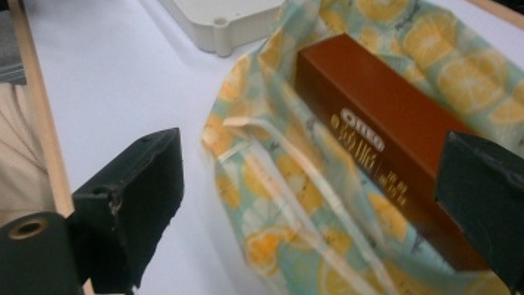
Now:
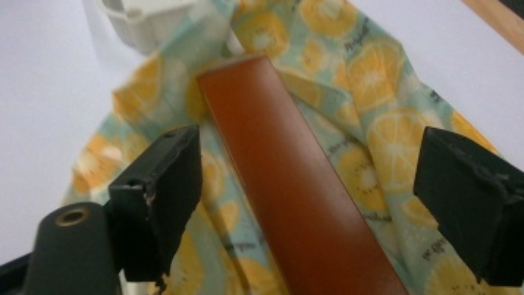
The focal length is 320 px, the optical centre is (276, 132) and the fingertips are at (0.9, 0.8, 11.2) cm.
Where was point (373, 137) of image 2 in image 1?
[444, 80]
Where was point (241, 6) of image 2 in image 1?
out of view
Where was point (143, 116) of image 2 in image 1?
[271, 79]
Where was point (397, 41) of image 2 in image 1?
[446, 9]
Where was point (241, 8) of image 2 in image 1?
out of view
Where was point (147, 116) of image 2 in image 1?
[273, 79]
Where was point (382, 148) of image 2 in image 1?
[455, 85]
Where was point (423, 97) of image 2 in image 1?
[480, 41]
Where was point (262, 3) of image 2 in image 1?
[328, 0]
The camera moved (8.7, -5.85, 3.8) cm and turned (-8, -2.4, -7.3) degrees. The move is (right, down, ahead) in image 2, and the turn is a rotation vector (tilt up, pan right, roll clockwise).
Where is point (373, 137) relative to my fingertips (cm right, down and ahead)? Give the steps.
Match in image 1: (444, 80)
Lens distortion: small
Without the rotation = (444, 80) rotated by (8, 2.4, 7.3) degrees = (475, 55)
Shift in x = 475 - 373 = 102 px
Pixels from centre = 475 - 276 = 199 px
Depth = (focal length · move right - pixels from centre · move ahead) / shift = (320 · 8.7 - 199 · 3.8) / 102 = (2784 - 756.2) / 102 = 2027.8 / 102 = 19.9 cm
Right of the camera = (x - centre x) · depth / focal length = (373 - 276) · 19.9 / 320 = 6.0 cm
Down from the camera = (y - centre y) · depth / focal length = (137 - 132) · 19.9 / 320 = 0.3 cm
Offset = (right, down, depth) - fingertips = (6.0, 0.3, 19.9) - (0.9, 0.8, 11.2) = (5.1, -0.5, 8.7) cm
Is that point where the fingertips would close? no
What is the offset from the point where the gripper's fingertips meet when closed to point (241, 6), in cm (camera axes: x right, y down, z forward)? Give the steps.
Match in image 1: out of view, so can't triangulate
Depth by eye ≈ 21.4 cm
Right of the camera = (x - centre x) · depth / focal length = (241 - 276) · 21.4 / 320 = -2.3 cm
Down from the camera = (y - centre y) · depth / focal length = (6 - 132) · 21.4 / 320 = -8.4 cm
Offset = (right, down, depth) - fingertips = (-2.3, -8.4, 21.4) - (0.9, 0.8, 11.2) = (-3.2, -9.2, 10.2) cm
Is that point where the fingertips would close? no
